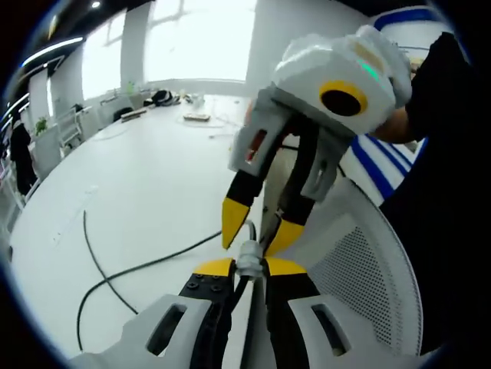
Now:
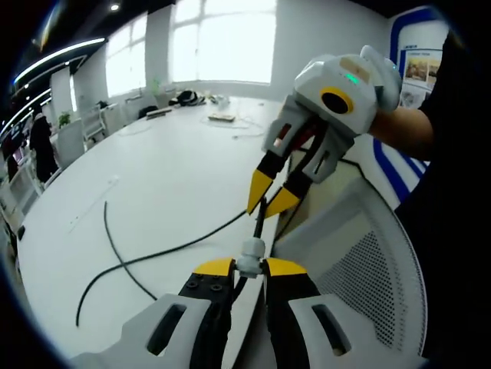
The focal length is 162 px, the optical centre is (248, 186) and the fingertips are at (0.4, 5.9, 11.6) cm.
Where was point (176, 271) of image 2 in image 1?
[158, 284]
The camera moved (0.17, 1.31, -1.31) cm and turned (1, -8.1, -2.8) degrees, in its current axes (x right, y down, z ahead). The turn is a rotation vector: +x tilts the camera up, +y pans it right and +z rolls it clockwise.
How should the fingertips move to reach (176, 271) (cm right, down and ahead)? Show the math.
In image 1: (158, 284)
Lens distortion: too large to triangulate
Depth ≈ 27.0 cm
Right of the camera ≈ -14.5 cm
Down from the camera ≈ 17.2 cm
Offset = (right, down, depth) - fingertips = (-14.5, 17.2, 27.0) - (0.4, 5.9, 11.6) = (-14.9, 11.3, 15.4) cm
Would closing now pinch that exact spot? no
